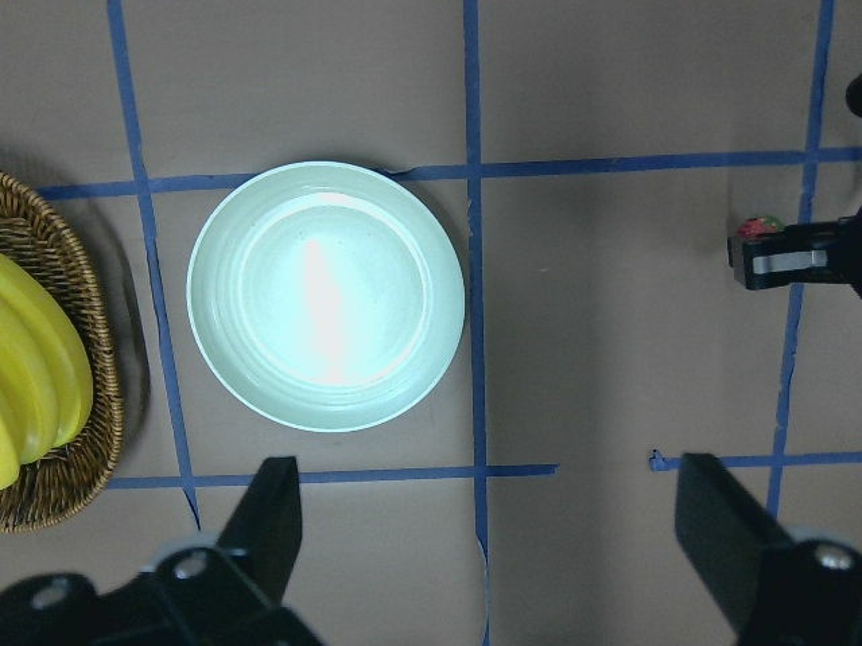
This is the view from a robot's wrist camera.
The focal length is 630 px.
Q: How wide does the plate at (x=325, y=285) measure?
A: 7.7 inches
Q: Give the depth of the plate at (x=325, y=285) relative to the camera.
A: 18.2 inches
